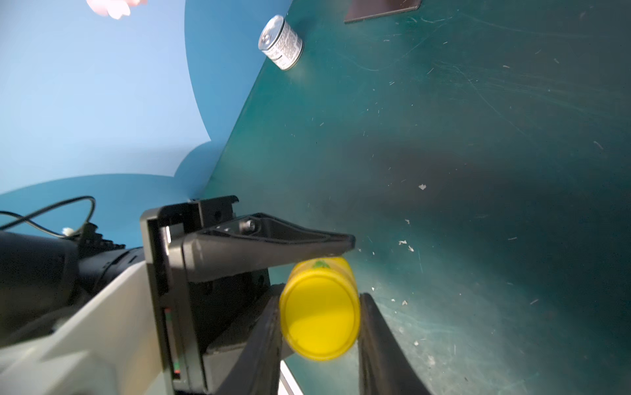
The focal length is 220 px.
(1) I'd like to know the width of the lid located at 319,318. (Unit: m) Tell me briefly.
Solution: About 0.030 metres across.
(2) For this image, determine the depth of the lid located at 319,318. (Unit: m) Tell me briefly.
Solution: 0.082 metres or so.
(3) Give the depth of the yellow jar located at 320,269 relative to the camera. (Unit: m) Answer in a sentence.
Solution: Its depth is about 0.085 metres.
